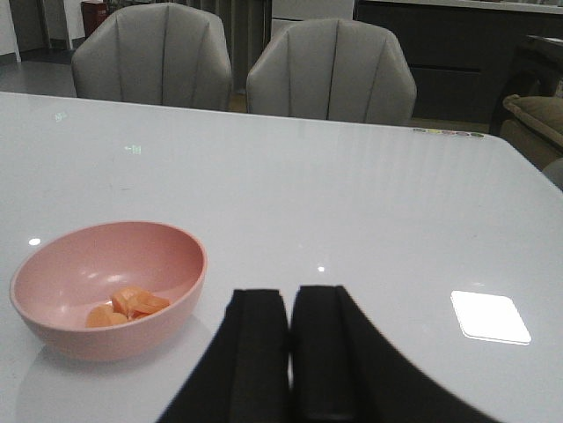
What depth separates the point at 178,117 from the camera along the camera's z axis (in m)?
0.856

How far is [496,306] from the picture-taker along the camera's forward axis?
0.398m

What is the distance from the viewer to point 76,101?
35.95 inches

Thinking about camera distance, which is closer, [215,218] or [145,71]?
[215,218]

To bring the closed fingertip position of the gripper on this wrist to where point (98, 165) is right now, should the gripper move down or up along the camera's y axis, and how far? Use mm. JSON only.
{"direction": "up", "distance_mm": 84}

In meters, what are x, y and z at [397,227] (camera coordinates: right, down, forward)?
(0.140, 0.031, 0.515)

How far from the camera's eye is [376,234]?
1.632 feet

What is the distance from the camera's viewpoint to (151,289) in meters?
0.371

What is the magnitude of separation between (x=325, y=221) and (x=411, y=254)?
0.347 feet

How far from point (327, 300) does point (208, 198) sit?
1.515ft

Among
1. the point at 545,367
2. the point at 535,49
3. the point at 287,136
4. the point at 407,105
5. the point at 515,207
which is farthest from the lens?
the point at 535,49

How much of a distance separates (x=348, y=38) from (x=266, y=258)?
3.237 ft

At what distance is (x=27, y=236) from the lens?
1.479 feet

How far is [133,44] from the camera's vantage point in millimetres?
1317

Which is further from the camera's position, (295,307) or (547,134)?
(547,134)

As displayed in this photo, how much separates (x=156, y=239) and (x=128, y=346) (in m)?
0.115

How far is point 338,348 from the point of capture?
85mm

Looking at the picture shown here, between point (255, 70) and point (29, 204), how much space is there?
2.666 feet

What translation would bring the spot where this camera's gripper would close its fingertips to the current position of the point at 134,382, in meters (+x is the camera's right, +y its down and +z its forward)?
(-0.102, 0.091, 0.182)

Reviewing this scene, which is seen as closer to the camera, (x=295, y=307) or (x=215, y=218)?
(x=295, y=307)

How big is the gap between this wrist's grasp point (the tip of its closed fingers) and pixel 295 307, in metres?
0.018

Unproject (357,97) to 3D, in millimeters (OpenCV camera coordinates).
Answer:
(225, -297, 1243)

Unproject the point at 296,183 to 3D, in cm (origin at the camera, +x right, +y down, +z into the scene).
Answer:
(2.4, -2.5, 61.1)

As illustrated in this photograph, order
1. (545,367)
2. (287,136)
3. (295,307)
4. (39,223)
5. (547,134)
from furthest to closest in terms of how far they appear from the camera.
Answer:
(547,134) > (287,136) > (39,223) > (545,367) > (295,307)

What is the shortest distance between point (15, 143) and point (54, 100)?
255 millimetres

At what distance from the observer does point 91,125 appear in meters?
0.780

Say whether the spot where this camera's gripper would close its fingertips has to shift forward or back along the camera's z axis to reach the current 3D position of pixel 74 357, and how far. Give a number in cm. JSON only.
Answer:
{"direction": "forward", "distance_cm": 16.8}
